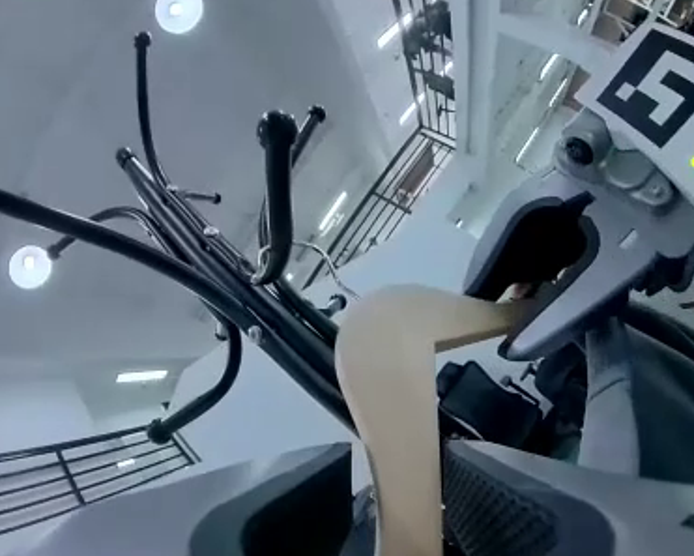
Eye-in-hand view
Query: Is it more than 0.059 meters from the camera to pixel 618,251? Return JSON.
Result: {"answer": true}
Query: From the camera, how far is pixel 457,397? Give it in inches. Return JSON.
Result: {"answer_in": 78.2}
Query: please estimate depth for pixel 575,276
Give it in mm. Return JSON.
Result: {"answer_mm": 115}
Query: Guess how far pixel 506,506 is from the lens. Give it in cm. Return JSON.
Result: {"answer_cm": 4.9}
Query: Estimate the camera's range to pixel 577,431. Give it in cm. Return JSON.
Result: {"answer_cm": 138.6}
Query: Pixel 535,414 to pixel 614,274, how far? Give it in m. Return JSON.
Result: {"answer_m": 2.096}
